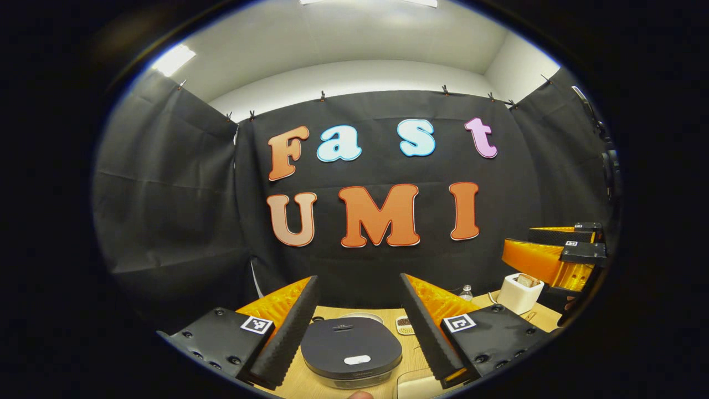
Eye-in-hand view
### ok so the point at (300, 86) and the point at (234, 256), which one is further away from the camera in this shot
My answer is the point at (300, 86).

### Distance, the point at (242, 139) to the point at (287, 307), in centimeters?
Roughly 133.2 cm.

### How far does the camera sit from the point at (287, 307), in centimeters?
That's 8.6 cm.

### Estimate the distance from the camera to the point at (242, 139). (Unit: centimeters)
Estimated at 101.4 cm.

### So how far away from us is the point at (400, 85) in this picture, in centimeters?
Approximately 100.5 cm.

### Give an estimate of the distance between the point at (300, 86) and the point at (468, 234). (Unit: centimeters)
It's about 159.1 cm.

